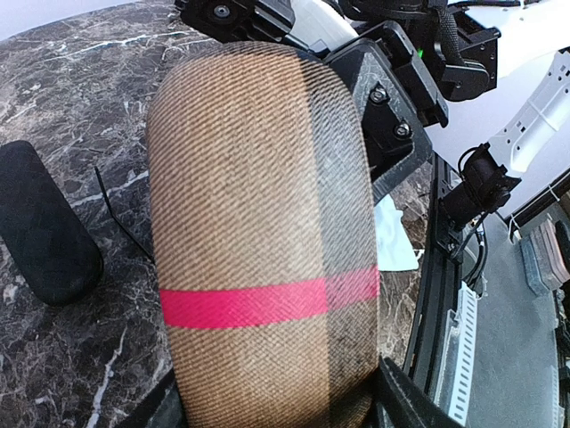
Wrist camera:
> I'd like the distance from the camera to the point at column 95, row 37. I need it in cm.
From where the picture was taken, the point at column 95, row 37 is about 35.6 centimetres away.
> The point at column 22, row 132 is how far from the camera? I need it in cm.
The point at column 22, row 132 sits 22.8 centimetres from the camera.
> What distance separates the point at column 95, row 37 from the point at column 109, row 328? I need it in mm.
The point at column 109, row 328 lies at a distance from the point at column 95, row 37 of about 422 millimetres.
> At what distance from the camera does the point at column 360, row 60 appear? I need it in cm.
From where the picture was taken, the point at column 360, row 60 is about 11.8 centimetres away.
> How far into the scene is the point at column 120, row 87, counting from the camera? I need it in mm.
Measured from the camera, the point at column 120, row 87 is 319 millimetres away.
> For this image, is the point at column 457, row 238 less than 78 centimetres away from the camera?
yes
